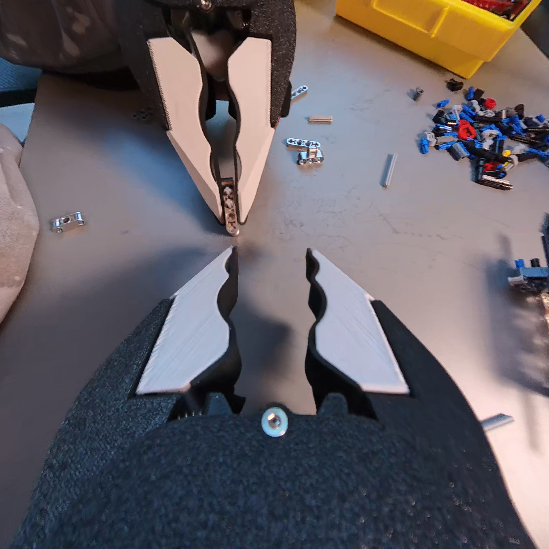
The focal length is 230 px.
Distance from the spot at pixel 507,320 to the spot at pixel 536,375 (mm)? 38
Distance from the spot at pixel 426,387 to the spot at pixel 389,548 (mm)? 37
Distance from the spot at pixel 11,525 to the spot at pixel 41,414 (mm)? 52
